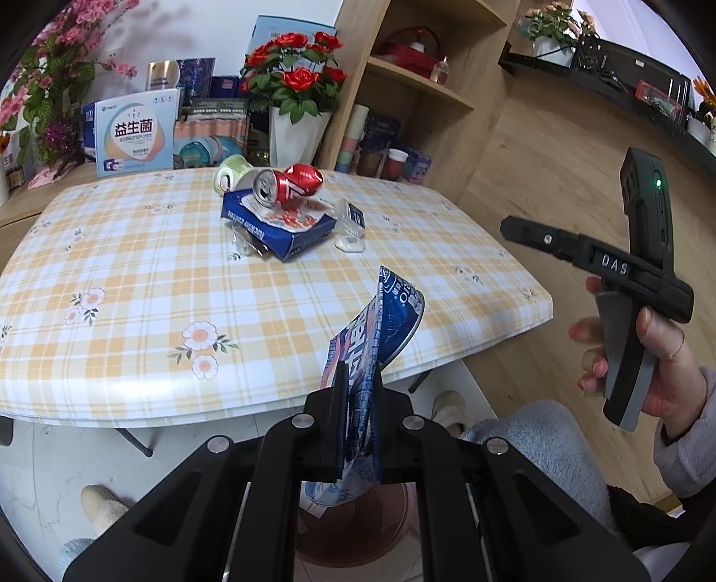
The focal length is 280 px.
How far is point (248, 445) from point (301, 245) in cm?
32.9

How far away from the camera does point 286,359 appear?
0.269m

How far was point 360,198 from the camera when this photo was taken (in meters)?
0.624

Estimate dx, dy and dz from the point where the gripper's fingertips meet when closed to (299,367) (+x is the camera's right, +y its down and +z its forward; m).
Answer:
(-0.057, 0.036, 0.139)

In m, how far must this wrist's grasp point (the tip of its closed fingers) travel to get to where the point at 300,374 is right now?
0.153

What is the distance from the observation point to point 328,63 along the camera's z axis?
571mm

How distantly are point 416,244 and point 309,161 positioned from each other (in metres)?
0.425

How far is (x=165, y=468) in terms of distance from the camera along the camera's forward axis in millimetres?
463

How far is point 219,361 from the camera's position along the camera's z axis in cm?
24.1

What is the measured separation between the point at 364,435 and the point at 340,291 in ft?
0.933

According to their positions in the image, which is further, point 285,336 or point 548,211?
point 548,211

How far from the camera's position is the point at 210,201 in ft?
1.455

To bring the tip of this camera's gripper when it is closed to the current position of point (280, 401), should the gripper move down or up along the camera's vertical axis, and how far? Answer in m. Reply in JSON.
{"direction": "down", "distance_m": 0.069}

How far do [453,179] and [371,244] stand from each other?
24.00 inches

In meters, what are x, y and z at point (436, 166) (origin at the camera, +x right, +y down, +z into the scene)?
(0.294, -0.477, 0.895)

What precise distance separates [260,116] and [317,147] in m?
0.245

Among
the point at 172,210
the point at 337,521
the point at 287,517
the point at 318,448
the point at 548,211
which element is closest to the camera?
the point at 287,517

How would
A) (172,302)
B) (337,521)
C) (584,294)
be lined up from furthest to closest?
(584,294) > (337,521) > (172,302)

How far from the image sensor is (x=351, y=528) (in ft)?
1.532

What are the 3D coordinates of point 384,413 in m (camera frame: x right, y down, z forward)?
(0.009, 0.037, 0.083)

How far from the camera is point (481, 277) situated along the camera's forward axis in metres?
0.519

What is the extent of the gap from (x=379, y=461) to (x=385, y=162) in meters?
0.911

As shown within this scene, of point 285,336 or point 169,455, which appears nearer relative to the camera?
point 285,336

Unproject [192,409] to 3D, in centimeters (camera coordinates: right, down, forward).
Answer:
(-15.4, 10.6, 21.1)

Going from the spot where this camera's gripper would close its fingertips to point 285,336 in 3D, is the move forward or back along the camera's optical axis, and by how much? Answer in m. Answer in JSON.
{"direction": "forward", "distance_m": 0.158}

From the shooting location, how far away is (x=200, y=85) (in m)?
0.526
